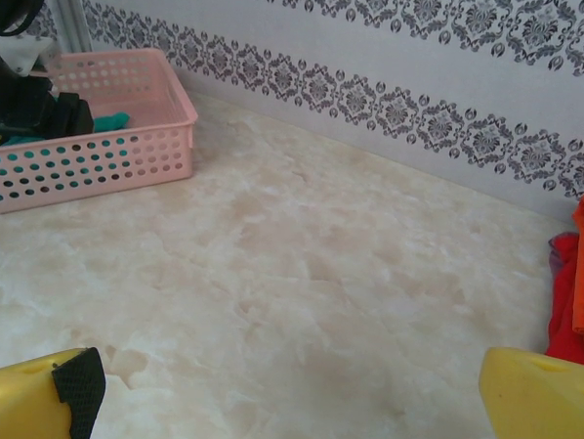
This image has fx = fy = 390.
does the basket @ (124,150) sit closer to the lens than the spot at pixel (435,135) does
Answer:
yes
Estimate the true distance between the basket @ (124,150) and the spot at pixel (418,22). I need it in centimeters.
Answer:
36.8
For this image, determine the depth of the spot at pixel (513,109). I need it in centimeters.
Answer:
44.8
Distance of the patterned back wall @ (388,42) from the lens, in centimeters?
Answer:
47.7
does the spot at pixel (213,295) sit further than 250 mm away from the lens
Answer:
yes
